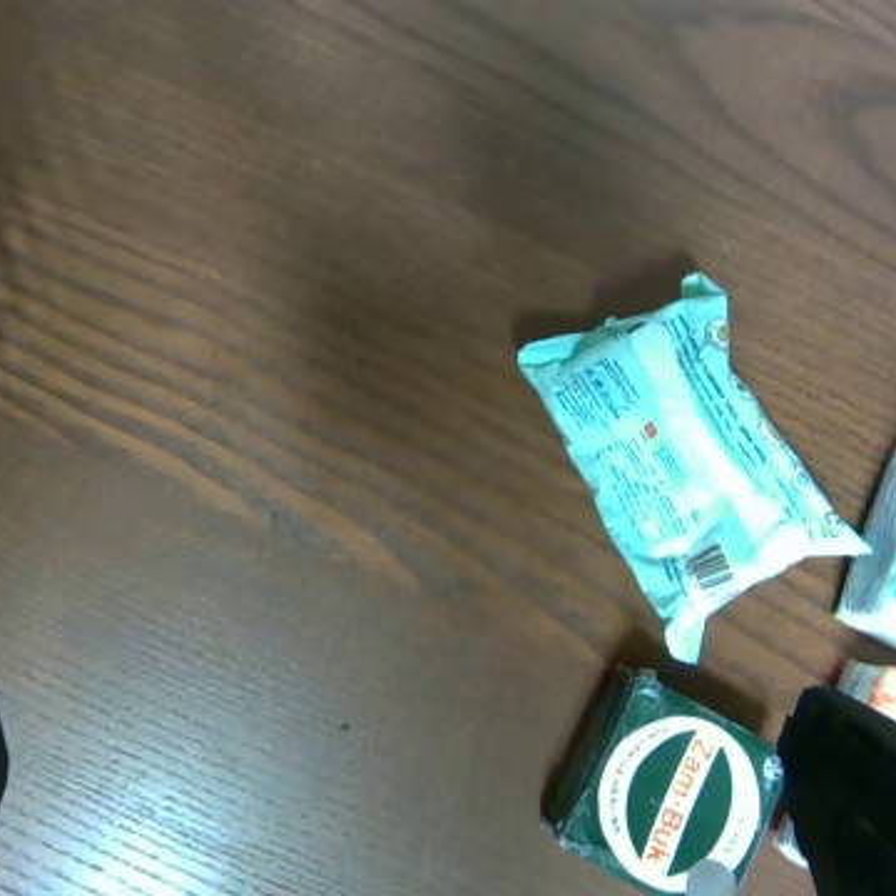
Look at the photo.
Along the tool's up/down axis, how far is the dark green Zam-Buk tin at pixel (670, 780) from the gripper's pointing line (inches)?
down 5.7
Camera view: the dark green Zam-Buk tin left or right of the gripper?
right
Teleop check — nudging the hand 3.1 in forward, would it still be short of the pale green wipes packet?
Yes.
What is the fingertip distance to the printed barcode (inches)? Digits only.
8.2
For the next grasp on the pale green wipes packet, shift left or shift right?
right
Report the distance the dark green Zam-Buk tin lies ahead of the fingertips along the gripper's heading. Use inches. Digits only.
4.8
